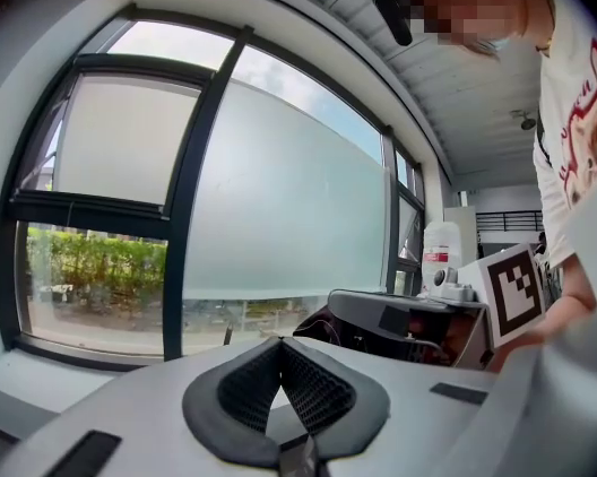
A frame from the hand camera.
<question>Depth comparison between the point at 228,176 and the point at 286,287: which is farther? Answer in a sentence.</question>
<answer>That would be the point at 286,287.</answer>
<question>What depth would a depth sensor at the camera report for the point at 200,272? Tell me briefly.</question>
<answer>Estimated at 69.8 cm.</answer>
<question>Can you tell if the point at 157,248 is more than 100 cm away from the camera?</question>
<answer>no</answer>
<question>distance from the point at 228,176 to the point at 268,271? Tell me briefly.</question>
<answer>About 53.9 cm apart.</answer>
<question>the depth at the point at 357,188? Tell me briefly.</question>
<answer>Approximately 137.6 cm.</answer>
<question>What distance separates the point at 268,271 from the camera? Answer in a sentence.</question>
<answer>It's 89.9 cm away.</answer>
